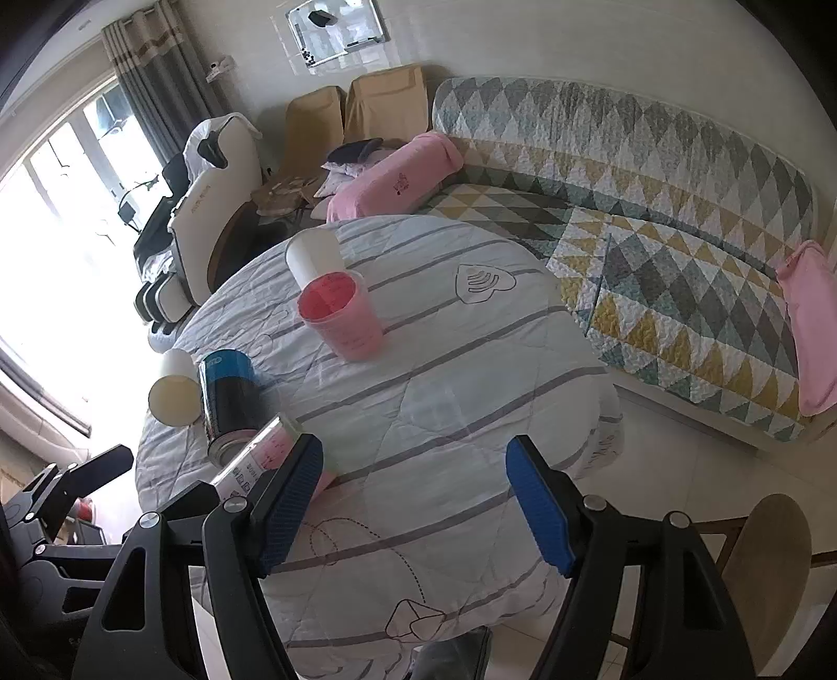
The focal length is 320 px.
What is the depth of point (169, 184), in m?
1.50
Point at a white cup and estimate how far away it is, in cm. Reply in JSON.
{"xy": [176, 391], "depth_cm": 28.8}
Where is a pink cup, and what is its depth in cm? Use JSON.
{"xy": [359, 336], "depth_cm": 28.4}
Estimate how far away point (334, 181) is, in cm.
129.5
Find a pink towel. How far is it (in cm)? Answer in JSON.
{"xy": [393, 185], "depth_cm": 93.6}
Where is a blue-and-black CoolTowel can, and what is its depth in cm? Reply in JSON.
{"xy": [234, 416], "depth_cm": 23.6}
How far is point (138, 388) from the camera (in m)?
1.52
